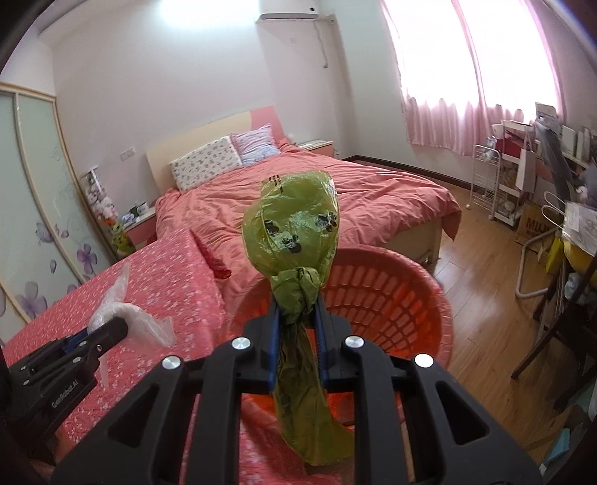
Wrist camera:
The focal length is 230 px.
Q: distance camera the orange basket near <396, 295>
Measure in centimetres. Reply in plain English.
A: Measured from the camera, the orange basket near <396, 295> is 32.2 cm away.
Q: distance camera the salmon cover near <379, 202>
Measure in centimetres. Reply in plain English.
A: Measured from the camera, the salmon cover near <379, 202> is 91.8 cm away.
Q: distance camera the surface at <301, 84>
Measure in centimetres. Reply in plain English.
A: Measured from the camera, the surface at <301, 84> is 233.8 cm away.
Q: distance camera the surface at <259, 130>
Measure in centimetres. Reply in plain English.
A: Measured from the camera, the surface at <259, 130> is 223.7 cm away.
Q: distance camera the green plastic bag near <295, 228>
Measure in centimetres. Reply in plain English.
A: Measured from the camera, the green plastic bag near <295, 228> is 14.2 cm away.
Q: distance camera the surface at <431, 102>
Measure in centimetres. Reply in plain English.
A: Measured from the camera, the surface at <431, 102> is 164.9 cm away.
